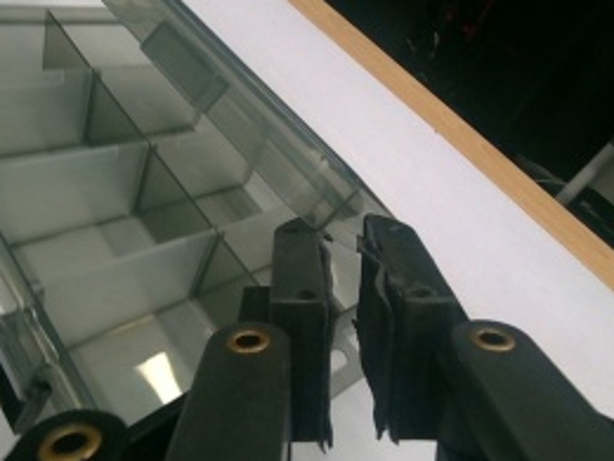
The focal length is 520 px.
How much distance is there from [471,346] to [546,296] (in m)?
0.269

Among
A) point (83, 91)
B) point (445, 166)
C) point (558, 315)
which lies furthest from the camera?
point (445, 166)

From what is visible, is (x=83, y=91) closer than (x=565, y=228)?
Yes

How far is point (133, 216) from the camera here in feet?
0.727

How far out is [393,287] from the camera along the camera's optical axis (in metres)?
0.080

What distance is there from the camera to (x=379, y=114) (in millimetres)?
380

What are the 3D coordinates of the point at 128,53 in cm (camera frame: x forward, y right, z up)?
(27.4, -9.6, 9.6)

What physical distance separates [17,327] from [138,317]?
0.060m

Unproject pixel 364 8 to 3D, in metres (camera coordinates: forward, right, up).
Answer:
(1.467, 0.165, 0.637)

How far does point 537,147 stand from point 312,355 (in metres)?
1.864

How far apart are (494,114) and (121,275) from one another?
166.5 cm

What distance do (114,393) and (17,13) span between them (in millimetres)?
174

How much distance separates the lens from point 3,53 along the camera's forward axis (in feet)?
0.758

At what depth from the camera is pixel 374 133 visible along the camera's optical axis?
358mm

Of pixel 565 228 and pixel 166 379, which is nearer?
pixel 166 379

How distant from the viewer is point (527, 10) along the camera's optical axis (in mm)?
1637

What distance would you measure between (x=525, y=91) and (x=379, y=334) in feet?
5.017

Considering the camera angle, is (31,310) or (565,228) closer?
(31,310)

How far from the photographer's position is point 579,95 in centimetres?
157.1

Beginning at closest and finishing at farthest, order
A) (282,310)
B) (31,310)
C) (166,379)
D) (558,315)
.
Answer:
1. (282,310)
2. (31,310)
3. (166,379)
4. (558,315)

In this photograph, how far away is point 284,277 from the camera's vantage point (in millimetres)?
81

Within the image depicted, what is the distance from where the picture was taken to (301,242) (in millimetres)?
95

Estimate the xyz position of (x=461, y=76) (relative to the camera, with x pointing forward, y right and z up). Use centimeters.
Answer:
(189.5, 56.9, 56.6)
